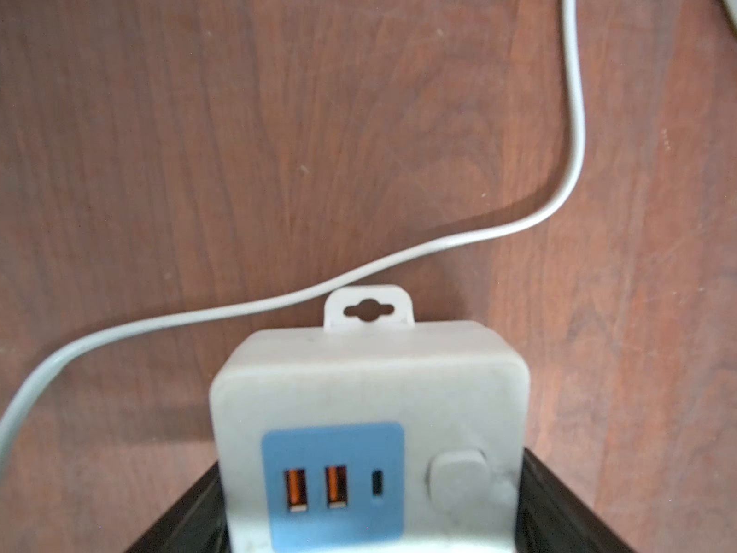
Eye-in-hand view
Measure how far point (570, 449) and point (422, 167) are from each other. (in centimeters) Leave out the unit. 12.1
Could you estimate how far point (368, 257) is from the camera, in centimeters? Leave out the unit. 9.8
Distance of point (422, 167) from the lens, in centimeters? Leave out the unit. 9.5
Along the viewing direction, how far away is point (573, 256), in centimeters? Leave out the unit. 10.6
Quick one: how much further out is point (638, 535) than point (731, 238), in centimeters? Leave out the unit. 2.5
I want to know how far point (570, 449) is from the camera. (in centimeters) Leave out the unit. 12.2
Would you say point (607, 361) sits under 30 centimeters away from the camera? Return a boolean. true
